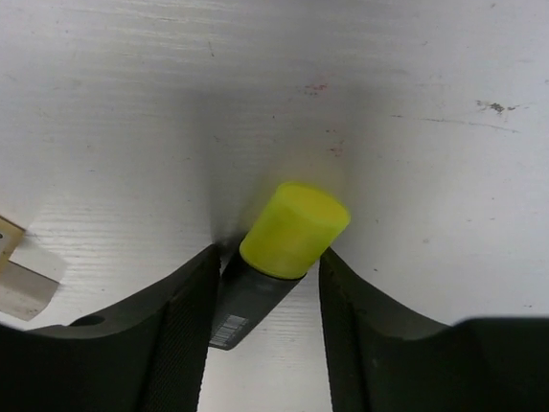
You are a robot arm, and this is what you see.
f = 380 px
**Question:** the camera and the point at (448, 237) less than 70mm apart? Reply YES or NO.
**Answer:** NO

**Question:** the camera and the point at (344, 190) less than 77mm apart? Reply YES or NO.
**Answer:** NO

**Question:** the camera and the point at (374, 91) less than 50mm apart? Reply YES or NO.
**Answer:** NO

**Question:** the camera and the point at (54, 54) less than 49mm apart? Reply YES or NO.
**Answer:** NO

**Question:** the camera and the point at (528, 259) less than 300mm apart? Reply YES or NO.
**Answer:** YES

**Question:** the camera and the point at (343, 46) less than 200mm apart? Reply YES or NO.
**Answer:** YES

